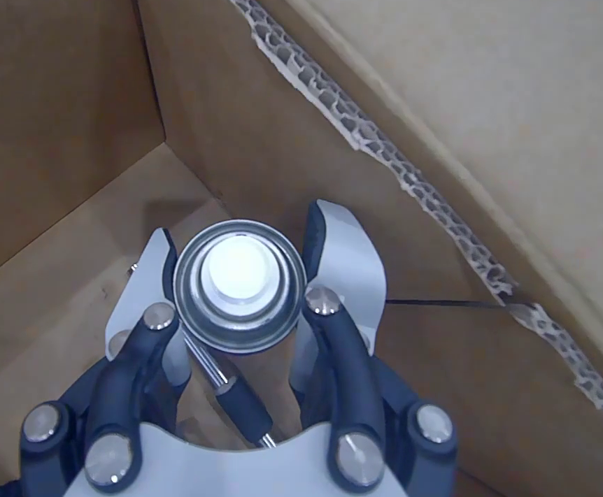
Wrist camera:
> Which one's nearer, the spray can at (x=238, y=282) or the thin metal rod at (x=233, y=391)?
the spray can
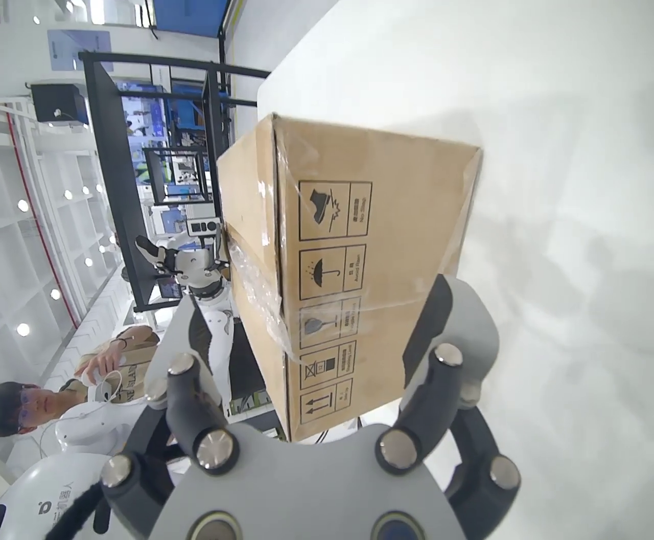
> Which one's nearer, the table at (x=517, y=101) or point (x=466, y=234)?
the table at (x=517, y=101)
